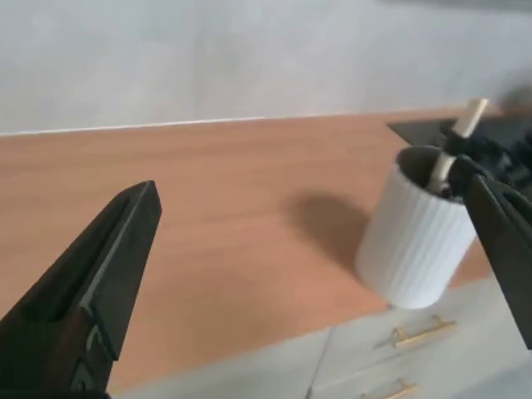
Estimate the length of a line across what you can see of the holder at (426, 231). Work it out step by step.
Actual size: about 13.5 cm
Edge pixels: (376, 209), (467, 249)
Apparent size = sqrt((467 - 376)^2 + (249 - 209)^2) = 99 px
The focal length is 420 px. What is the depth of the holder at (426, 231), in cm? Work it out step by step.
Distance from the camera = focal length * actual size / apparent size = 420 * 13.5 / 99 = 57.3 cm
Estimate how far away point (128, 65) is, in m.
0.834
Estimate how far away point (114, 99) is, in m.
0.867
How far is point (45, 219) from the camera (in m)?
0.628
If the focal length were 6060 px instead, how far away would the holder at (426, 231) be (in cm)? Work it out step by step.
Distance from the camera = focal length * actual size / apparent size = 6060 * 13.5 / 99 = 826.4 cm
